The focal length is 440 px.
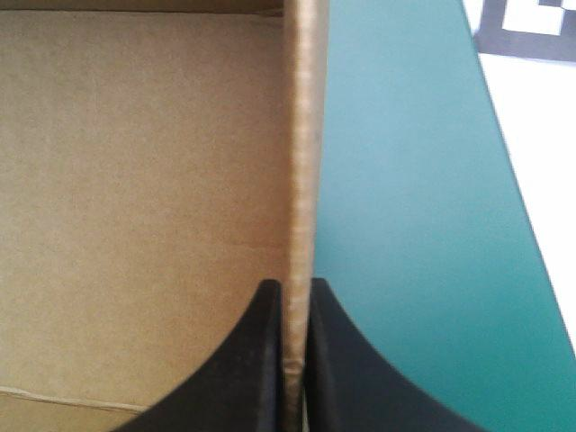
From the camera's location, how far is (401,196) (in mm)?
258

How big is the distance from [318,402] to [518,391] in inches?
9.61

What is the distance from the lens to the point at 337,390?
0.07 metres

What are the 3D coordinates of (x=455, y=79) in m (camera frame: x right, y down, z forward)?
(0.097, -0.067, 0.258)

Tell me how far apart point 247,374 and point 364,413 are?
0.02m

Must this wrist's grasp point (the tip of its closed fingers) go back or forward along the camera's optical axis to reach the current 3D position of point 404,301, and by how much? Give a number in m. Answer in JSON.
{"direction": "forward", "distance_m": 0.137}

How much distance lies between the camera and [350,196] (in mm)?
257

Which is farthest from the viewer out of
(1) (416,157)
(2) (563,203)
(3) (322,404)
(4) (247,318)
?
(2) (563,203)

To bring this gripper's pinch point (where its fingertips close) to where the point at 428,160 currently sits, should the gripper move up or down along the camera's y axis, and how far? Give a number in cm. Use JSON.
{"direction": "up", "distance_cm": 5.2}

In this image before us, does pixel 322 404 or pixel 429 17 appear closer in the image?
pixel 322 404

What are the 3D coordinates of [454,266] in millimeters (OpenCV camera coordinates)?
(97, 42, 260)

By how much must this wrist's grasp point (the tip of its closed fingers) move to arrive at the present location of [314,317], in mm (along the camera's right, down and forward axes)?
(5, -6, -26)

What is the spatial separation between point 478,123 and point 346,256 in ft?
0.35

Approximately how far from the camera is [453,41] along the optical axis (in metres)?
0.26

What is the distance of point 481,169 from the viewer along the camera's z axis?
26.0cm

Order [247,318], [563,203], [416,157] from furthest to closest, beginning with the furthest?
[563,203]
[416,157]
[247,318]

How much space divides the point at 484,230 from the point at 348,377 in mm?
214

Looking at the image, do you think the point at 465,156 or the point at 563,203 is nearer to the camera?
the point at 465,156

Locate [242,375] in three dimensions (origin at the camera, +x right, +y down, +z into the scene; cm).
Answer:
(-0.7, 3.0, 7.5)

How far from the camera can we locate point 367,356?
0.08 m

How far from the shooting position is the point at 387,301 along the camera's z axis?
259 millimetres

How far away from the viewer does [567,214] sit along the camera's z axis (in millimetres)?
339

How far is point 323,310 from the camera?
0.10 m

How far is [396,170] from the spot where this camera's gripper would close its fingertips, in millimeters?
156

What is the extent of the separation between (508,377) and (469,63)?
0.608 feet

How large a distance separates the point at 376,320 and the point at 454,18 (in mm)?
180

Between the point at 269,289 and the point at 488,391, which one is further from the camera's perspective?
the point at 488,391
